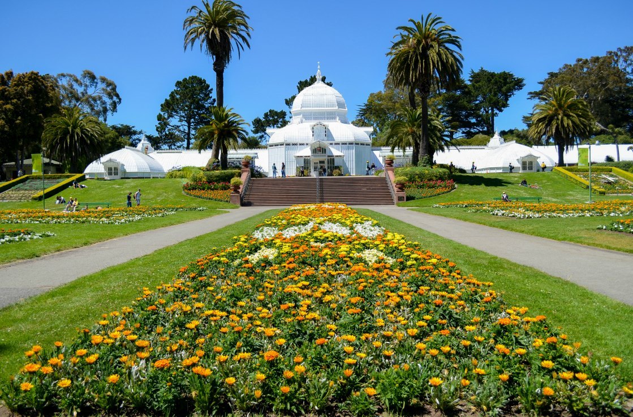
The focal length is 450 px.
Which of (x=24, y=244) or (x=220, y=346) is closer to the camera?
(x=220, y=346)

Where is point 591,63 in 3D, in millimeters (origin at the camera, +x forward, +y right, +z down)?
(73438, 45387, -23998)

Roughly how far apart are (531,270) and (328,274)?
3.95 m

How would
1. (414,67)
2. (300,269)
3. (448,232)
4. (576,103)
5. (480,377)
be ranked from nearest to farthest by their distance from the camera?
1. (480,377)
2. (300,269)
3. (448,232)
4. (414,67)
5. (576,103)

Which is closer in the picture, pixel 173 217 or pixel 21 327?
pixel 21 327

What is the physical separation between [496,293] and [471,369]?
2651 mm

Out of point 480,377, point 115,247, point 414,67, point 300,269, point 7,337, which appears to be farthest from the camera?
point 414,67

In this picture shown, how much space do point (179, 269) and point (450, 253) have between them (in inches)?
227

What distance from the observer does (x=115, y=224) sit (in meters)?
19.3

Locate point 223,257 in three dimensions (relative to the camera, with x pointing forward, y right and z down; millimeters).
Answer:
(7797, -1623, 866)

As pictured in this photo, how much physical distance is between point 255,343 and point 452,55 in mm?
36037

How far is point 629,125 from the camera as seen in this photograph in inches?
2928

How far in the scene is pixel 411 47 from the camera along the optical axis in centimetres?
3544

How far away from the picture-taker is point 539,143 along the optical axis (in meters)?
77.7

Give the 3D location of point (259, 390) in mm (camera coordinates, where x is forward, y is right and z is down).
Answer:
(3369, -432, 1379)

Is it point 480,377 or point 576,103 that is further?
point 576,103

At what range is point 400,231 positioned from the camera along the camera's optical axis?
13648mm

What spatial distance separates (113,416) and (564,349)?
3900 millimetres

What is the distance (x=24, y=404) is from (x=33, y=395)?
6.4 inches

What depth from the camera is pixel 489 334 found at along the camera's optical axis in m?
4.50

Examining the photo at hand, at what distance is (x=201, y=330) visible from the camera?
15.5ft

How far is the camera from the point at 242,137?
126 ft

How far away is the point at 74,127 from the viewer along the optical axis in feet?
146
